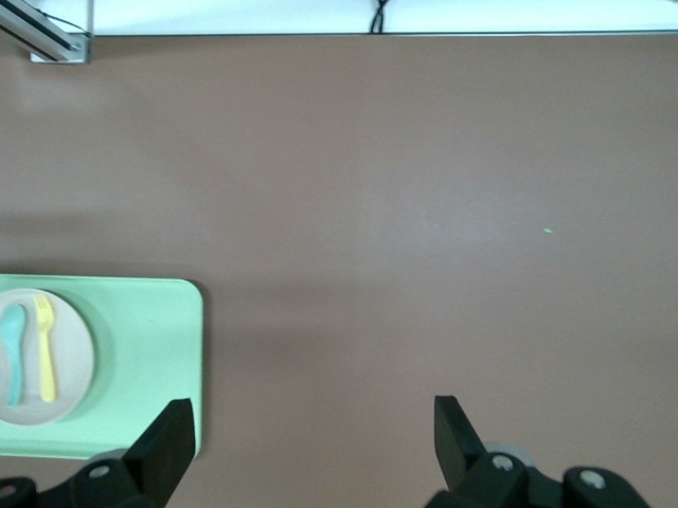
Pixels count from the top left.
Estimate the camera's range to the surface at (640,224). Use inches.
Estimated at 21.3 inches.

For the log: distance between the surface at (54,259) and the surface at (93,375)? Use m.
Best guess: 0.180 meters.

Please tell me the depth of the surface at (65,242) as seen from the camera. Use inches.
I'd say 23.6 inches.

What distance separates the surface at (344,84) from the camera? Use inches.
It's about 22.3 inches away.

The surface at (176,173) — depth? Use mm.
Approximately 585 millimeters.

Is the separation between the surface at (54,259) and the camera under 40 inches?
Yep.

